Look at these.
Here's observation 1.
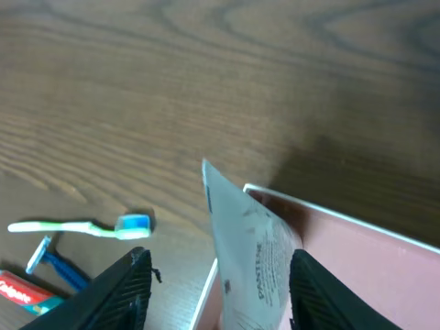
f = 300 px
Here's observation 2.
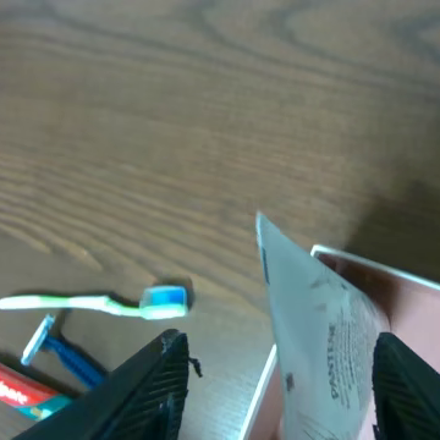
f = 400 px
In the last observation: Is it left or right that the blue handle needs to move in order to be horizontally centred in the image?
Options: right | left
right
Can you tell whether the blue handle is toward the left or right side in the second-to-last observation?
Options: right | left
left
